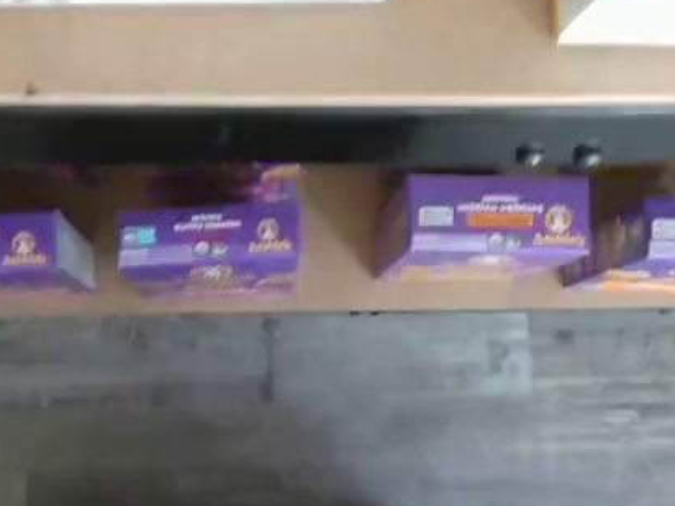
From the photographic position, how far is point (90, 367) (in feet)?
3.246

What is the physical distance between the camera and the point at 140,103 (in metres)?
0.296

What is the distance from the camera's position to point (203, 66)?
0.295 metres

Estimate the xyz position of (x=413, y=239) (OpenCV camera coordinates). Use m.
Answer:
(0.057, -0.010, 0.747)

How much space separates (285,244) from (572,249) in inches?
8.51

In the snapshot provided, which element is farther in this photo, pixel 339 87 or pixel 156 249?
pixel 156 249

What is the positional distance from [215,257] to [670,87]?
472mm

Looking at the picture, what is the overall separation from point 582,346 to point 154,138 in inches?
30.63

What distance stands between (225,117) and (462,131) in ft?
0.261

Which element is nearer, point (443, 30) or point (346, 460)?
point (443, 30)

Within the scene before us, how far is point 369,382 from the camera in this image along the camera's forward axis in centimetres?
100.5

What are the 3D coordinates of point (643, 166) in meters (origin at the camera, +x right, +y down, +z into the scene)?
(0.289, -0.082, 0.958)

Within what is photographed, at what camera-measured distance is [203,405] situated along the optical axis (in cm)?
99.1

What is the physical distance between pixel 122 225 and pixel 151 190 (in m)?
0.200

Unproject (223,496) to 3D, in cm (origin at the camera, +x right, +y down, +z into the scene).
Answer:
(-11.4, 24.3, 98.0)

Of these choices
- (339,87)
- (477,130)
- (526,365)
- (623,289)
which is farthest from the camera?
(526,365)

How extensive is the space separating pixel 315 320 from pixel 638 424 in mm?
342

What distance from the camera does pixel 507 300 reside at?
3.161 feet

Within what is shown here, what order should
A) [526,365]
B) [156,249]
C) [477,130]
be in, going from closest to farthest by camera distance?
[477,130] < [156,249] < [526,365]

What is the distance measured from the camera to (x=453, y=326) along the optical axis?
1.019 m

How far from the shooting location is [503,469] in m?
1.003

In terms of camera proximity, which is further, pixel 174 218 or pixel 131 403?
pixel 131 403

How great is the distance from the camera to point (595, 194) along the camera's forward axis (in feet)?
3.132
